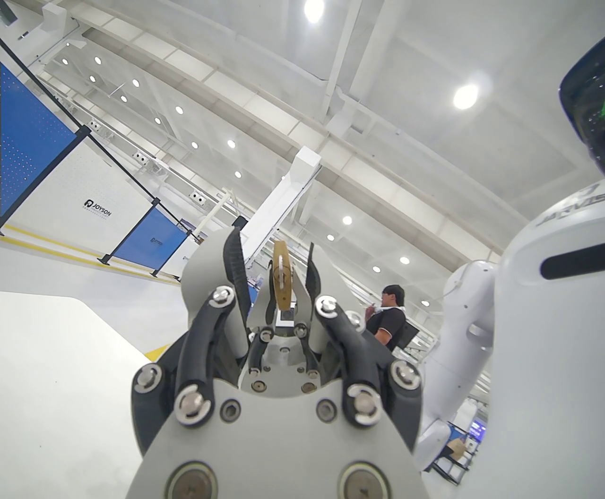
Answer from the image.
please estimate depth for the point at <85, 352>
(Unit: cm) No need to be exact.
42 cm
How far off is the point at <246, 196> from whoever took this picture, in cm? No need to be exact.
626 cm
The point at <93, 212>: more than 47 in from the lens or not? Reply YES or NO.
YES
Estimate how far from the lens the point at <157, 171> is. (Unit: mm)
5849 mm
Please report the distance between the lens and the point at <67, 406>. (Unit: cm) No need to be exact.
30 cm
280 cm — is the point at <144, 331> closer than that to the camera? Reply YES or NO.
YES
